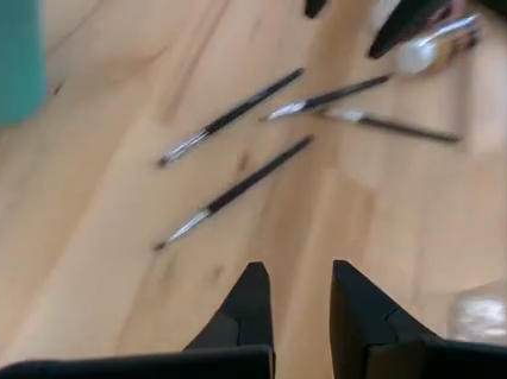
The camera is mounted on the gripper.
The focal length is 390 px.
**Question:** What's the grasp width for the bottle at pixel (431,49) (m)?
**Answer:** 0.030 metres

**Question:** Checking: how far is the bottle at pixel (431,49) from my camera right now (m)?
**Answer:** 0.324 metres

